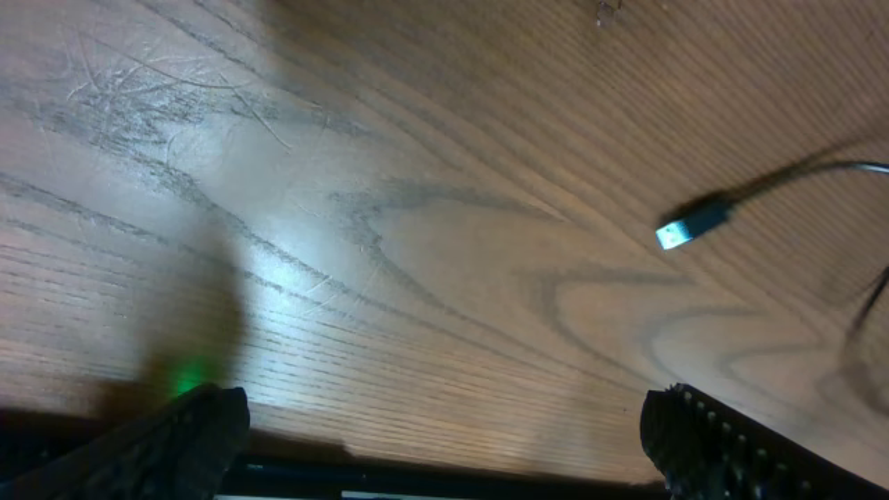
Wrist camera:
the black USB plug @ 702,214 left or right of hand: right
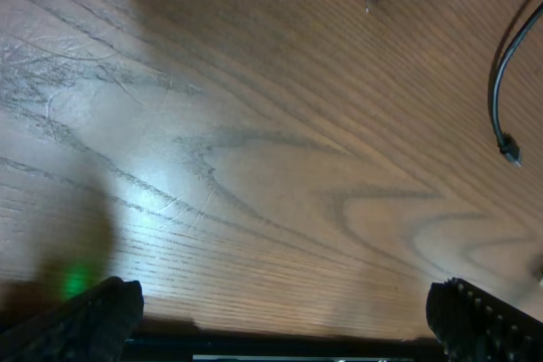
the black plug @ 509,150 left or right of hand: right
